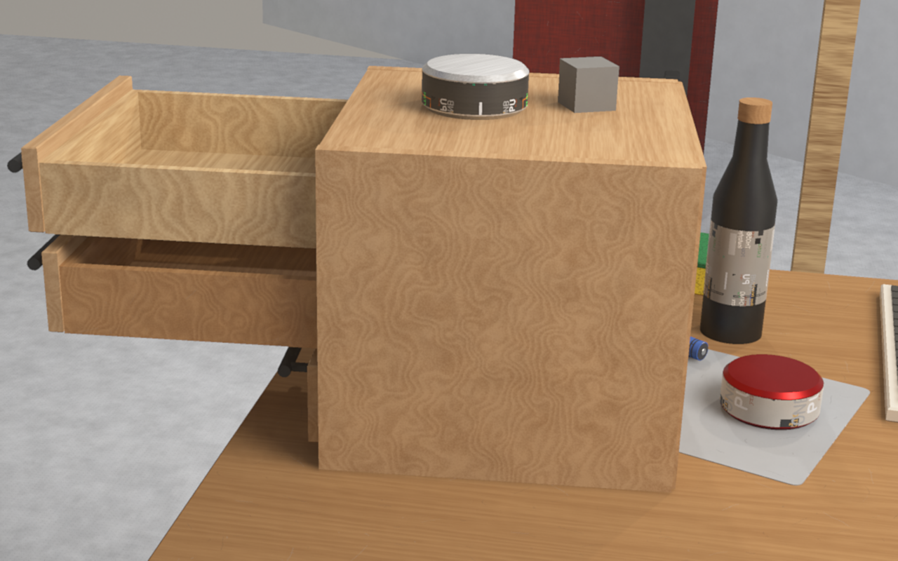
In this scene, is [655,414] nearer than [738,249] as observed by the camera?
Yes

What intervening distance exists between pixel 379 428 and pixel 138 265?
0.960ft

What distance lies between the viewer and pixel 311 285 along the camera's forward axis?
104.8 cm

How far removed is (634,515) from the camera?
1031 mm

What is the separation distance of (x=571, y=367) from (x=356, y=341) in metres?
0.162

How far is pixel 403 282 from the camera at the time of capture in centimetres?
101.8

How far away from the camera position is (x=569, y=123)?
3.522 feet

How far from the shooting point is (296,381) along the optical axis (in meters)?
1.229

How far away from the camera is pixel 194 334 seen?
1.071 m

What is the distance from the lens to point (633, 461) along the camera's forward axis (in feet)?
3.462

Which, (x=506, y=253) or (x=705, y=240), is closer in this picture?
(x=506, y=253)

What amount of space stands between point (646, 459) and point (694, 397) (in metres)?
0.178

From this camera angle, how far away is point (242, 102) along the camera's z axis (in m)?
1.231

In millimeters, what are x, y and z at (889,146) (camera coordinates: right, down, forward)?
(1393, -422, 4375)

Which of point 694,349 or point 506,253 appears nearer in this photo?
point 506,253

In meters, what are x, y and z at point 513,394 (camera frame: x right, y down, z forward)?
(0.048, 0.086, 1.044)

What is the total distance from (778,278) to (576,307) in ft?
1.794

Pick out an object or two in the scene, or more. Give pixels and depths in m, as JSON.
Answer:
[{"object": "bottle", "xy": [741, 234], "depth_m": 1.288}]
